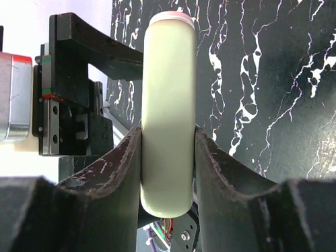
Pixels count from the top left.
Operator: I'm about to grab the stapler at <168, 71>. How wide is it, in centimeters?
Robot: 3 centimeters
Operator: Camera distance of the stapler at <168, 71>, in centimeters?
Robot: 14 centimeters
